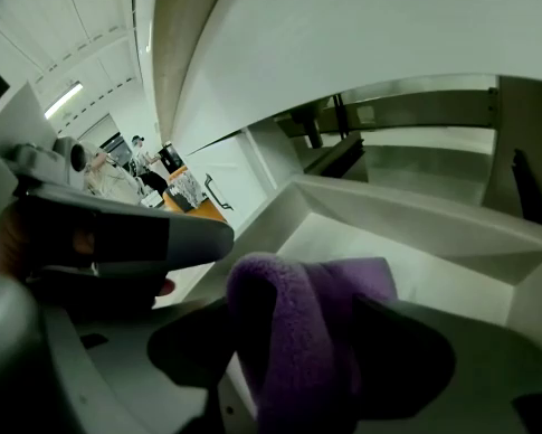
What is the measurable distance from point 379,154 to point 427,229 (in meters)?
0.50

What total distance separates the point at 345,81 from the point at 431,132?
0.49 m

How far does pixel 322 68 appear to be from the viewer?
58 mm

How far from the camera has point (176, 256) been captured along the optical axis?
0.260ft

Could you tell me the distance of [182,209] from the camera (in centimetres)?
102.8

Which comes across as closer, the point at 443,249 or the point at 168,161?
the point at 443,249

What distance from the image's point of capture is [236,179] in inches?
10.56

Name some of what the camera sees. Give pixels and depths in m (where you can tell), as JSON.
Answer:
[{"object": "purple cloth", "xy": [277, 307]}, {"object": "drawer", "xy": [439, 229], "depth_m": 0.081}]

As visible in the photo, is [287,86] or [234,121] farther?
[234,121]

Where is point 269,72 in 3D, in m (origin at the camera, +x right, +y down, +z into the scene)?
(-0.003, -0.083, 0.080)

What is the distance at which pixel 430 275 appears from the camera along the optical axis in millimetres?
94

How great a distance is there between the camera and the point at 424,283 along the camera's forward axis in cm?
9.5

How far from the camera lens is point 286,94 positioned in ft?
0.28

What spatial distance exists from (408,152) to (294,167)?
16.75 inches

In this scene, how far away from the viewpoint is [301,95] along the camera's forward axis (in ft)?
0.26

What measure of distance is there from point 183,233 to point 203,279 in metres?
0.11

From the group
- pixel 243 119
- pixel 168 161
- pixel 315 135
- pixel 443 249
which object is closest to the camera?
pixel 443 249

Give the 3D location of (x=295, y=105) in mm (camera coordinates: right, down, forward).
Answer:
(13, -65, 86)
